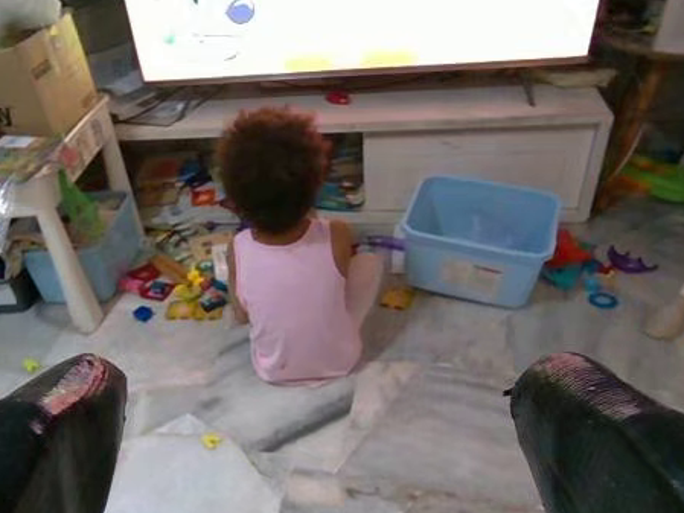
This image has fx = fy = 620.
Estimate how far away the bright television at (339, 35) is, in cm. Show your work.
True size ≈ 109.8 cm
Edge pixels: (134, 35), (590, 35)
Apparent size = 590 - 134 = 456 px
Distance from the camera = focal length * true size / apparent size = 620 * 109.8 / 456 = 149.3 cm
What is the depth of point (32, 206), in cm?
124.4
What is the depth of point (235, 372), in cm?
128.7
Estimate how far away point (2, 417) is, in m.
0.072
